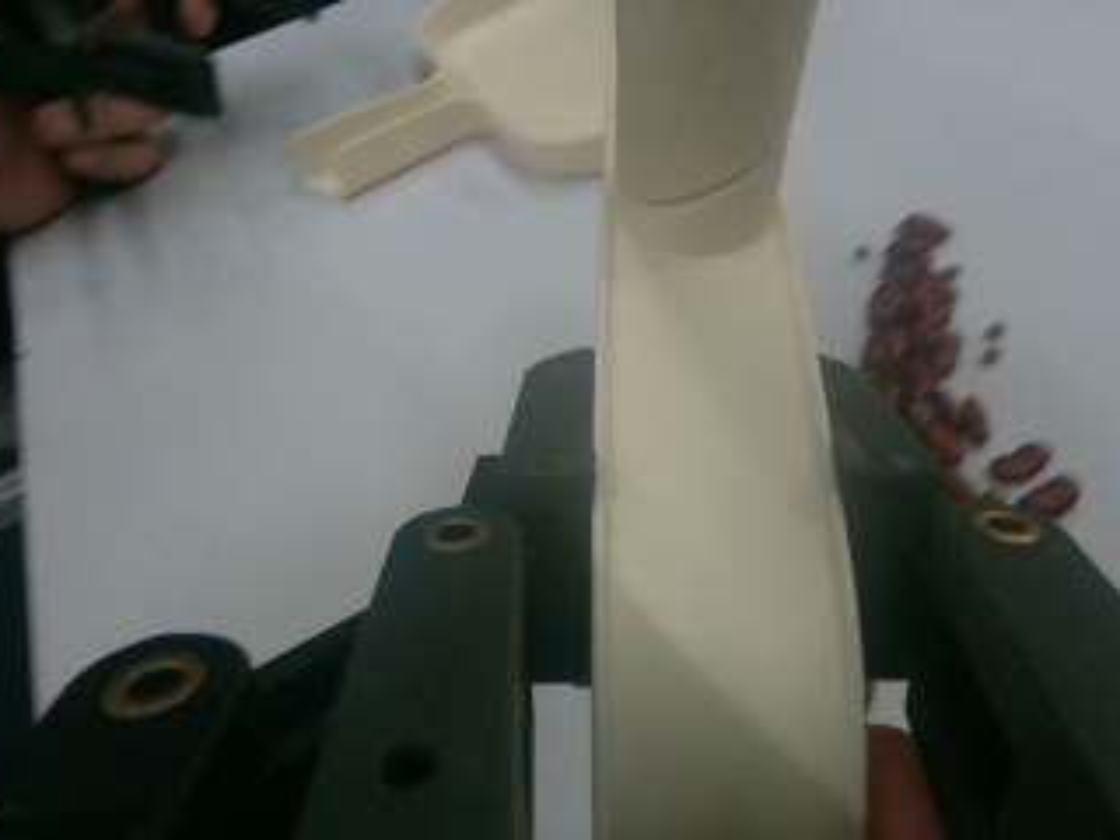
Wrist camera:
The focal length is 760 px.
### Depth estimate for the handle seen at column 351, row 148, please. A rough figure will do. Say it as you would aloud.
thirty-two centimetres

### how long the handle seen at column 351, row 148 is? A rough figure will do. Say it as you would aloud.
nine centimetres

